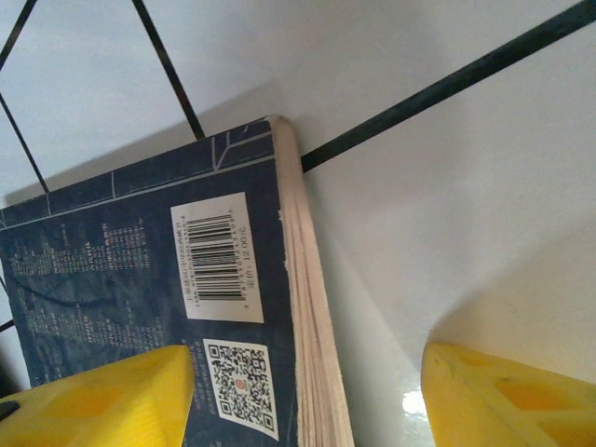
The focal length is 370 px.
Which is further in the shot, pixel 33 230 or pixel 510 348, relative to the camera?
pixel 33 230

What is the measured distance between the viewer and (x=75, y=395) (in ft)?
0.229

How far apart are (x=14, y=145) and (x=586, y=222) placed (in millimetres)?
218

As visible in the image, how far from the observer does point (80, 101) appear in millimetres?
137

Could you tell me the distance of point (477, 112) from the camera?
0.242 ft

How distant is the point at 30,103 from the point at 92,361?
11.3 cm

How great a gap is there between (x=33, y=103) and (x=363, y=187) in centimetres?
14.9

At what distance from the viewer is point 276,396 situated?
10.0cm

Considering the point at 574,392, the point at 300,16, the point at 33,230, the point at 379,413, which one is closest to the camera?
the point at 574,392

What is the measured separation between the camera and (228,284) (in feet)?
0.335

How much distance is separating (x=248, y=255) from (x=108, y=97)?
82mm

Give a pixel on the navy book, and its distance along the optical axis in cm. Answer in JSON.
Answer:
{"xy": [139, 280], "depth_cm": 12.6}

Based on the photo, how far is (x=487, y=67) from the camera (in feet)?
0.232

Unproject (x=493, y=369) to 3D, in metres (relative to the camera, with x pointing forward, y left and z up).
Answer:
(0.073, -0.039, -0.028)

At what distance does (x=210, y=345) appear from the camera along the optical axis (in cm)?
11.1

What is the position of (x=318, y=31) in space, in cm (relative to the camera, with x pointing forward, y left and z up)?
(8.5, -0.5, 4.6)

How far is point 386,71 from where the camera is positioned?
8.0cm

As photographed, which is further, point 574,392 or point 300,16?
point 300,16
